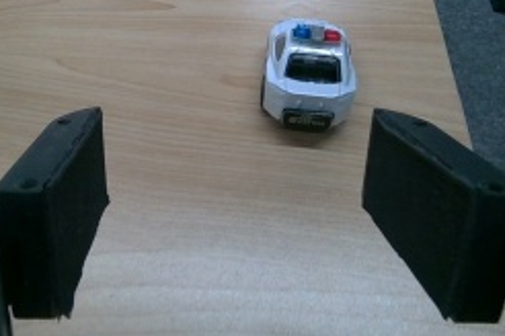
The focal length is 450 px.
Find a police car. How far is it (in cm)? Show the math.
Location: (311, 78)
Edges: (303, 127), (317, 21)
Apparent size = √((317 - 303)² + (127 - 21)²) = 107 px
True size ≈ 4.7 cm
Distance = focal length · true size / apparent size = 450 · 4.7 / 107 = 19.8 cm
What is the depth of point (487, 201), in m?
0.07
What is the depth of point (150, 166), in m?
0.20
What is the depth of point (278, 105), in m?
0.20
